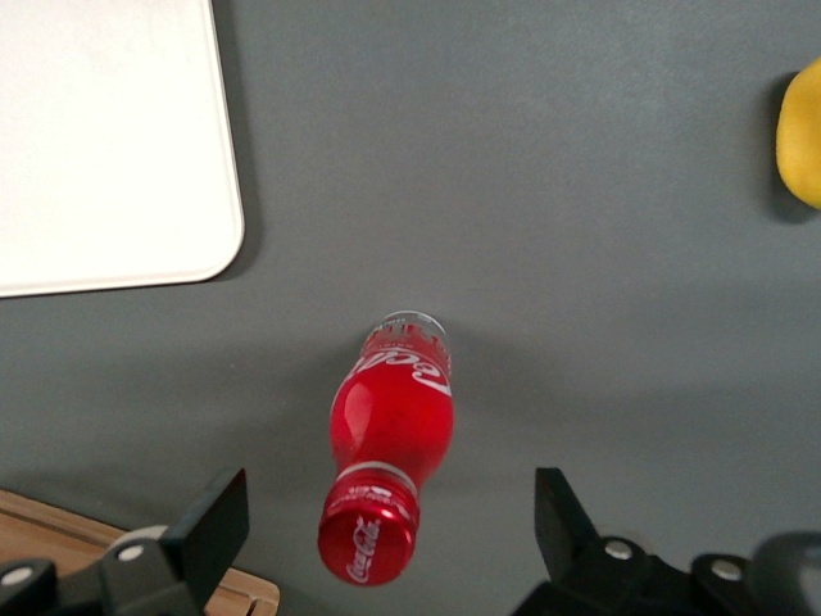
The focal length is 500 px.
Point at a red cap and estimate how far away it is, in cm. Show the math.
Position in the image: (368, 522)
Edge pixels: (322, 519), (414, 535)
Apparent size = √((414 − 322)² + (535 − 519)²) = 93 px
Actual size ≈ 2.6 cm
Depth = focal length × actual size ÷ apparent size = 500 × 2.6 ÷ 93 = 14.0 cm
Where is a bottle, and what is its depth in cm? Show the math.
Position in the image: (391, 411)
Edge pixels: (331, 441), (443, 455)
Apparent size = √((443 − 331)² + (455 − 441)²) = 113 px
Actual size ≈ 4.4 cm
Depth = focal length × actual size ÷ apparent size = 500 × 4.4 ÷ 113 = 19.5 cm
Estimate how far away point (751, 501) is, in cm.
32.8
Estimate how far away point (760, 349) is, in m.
0.307
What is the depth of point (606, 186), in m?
0.289
